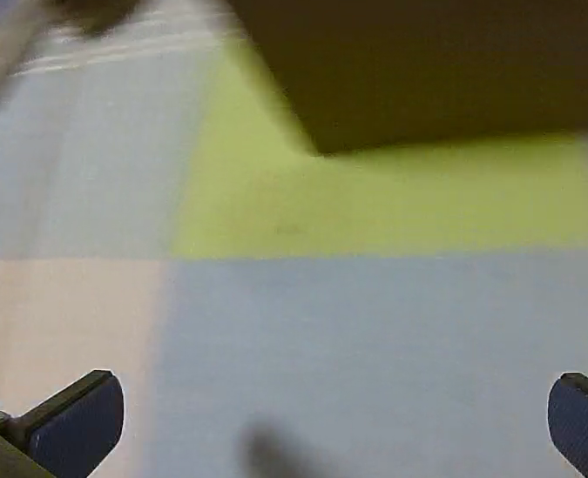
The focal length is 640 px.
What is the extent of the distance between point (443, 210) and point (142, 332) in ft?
0.376

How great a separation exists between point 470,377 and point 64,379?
5.78 inches

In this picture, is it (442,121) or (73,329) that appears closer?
(442,121)

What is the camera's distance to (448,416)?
7.43 inches

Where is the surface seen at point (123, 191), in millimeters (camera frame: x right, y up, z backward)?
(-69, 19, -257)

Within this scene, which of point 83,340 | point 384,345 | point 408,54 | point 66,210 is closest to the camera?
point 408,54

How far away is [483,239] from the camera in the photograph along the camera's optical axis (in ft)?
0.675

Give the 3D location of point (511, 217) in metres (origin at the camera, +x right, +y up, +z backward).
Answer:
(0.071, 0.007, -0.206)

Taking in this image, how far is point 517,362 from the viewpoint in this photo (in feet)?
0.618

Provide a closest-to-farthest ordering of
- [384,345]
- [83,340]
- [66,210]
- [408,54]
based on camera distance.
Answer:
1. [408,54]
2. [384,345]
3. [83,340]
4. [66,210]

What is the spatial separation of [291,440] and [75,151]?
0.518 feet

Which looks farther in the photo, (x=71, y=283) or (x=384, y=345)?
(x=71, y=283)

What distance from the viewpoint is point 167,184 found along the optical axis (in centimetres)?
25.2

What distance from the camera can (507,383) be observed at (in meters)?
0.187

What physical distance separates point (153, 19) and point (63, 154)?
0.077 metres

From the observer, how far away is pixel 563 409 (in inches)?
4.69

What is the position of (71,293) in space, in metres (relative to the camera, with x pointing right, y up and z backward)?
(-0.087, -0.022, -0.246)

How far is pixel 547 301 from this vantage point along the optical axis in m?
0.192

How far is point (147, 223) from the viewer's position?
0.248 m

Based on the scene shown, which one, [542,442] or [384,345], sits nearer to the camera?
[542,442]

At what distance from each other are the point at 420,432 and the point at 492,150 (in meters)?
0.098

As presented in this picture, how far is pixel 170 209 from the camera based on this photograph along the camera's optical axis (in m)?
0.247

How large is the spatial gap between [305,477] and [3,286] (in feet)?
0.497
